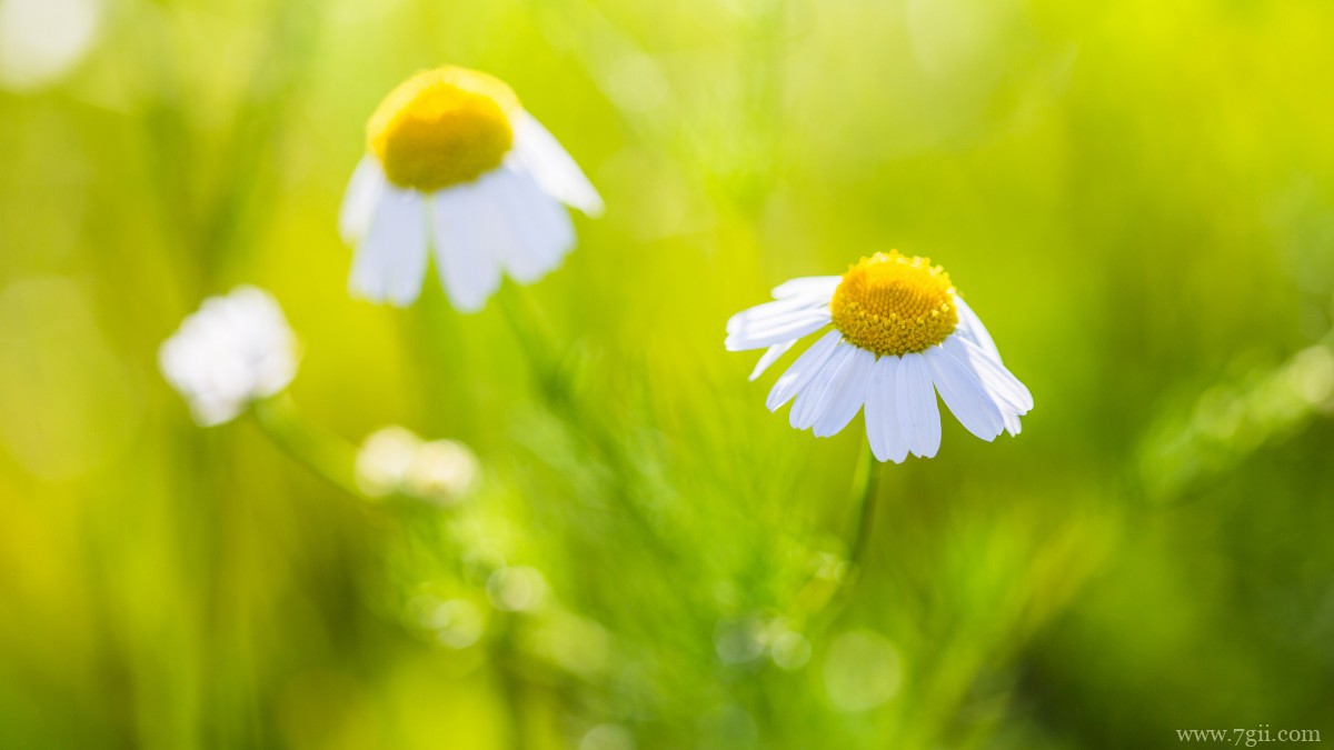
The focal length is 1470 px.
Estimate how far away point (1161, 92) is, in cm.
13.7
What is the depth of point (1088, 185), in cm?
13.9
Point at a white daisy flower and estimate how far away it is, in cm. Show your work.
Location: (885, 356)
Opposite edges: (735, 316), (1032, 398)
Span in pixels = √((1032 − 735)² + (398 − 316)²) = 308 px
Physical span ≈ 1.6 cm
Distance from the camera = focal length × physical span / span in pixels = 1470 × 1.6 / 308 = 7.6 cm
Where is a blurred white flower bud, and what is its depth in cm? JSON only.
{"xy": [229, 353], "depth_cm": 10.3}
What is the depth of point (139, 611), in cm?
12.5
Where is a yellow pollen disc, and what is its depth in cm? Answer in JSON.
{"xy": [441, 128], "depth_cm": 9.2}
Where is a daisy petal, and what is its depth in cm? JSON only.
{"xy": [461, 252], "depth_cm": 8.9}
